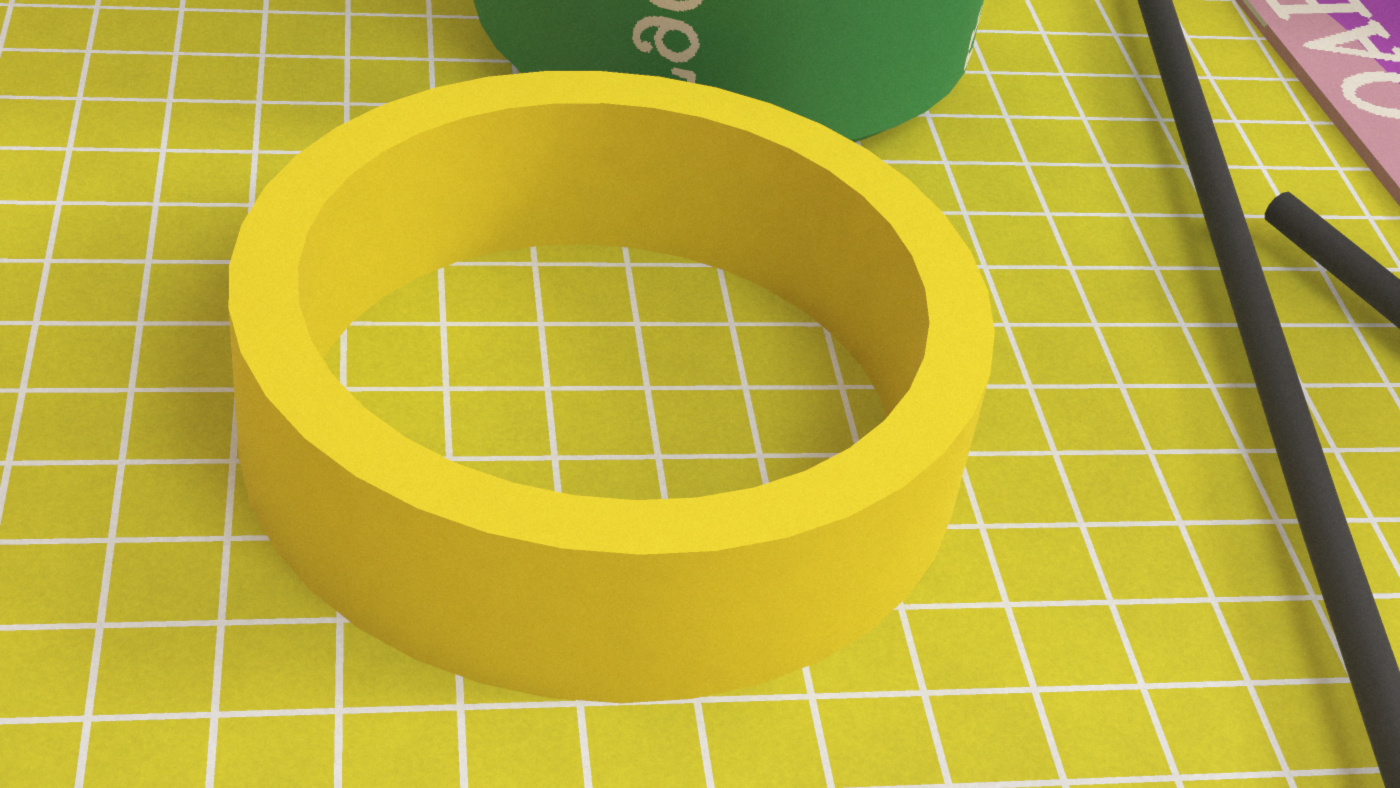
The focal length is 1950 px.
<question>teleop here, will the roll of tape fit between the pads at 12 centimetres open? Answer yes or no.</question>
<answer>Yes</answer>
